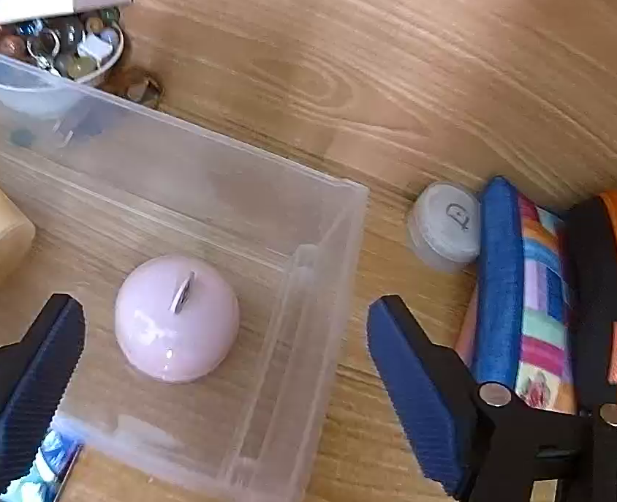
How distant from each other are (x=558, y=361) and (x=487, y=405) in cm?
20.5

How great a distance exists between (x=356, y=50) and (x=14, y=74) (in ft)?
0.72

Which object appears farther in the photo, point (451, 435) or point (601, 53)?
point (601, 53)

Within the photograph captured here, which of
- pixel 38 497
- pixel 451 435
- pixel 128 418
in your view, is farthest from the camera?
pixel 128 418

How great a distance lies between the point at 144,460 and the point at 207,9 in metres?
0.28

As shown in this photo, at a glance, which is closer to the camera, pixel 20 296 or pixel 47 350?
pixel 47 350

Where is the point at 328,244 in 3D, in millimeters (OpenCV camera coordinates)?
(11, -4, 256)

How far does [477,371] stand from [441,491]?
0.08 meters

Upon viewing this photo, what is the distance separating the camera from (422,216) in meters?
0.33

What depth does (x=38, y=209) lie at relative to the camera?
0.797 feet

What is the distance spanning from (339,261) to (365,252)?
104mm

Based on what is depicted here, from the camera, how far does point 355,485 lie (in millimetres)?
231

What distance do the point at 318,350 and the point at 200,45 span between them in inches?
9.08

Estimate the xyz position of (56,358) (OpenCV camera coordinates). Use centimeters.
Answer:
(-5.3, 2.5, 8.5)

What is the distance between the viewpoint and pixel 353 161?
349 millimetres

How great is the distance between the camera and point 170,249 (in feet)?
0.87

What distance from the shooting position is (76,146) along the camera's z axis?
0.818 feet

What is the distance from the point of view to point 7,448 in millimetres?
60

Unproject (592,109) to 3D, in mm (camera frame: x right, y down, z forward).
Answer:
(207, -89, 264)

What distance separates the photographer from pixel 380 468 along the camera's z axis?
241 millimetres

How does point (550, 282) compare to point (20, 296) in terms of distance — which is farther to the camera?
point (550, 282)

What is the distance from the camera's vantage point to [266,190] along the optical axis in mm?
246

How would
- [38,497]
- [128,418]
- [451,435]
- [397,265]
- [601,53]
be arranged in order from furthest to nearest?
1. [397,265]
2. [601,53]
3. [128,418]
4. [38,497]
5. [451,435]
